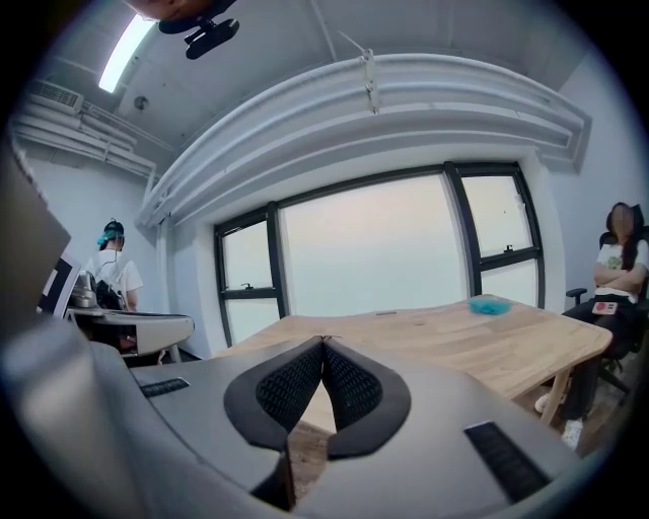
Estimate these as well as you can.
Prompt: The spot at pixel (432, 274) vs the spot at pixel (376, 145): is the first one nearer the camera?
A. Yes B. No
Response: B

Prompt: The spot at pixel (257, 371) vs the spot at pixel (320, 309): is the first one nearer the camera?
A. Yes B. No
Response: A

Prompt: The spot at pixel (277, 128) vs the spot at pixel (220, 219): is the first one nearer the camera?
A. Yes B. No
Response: A

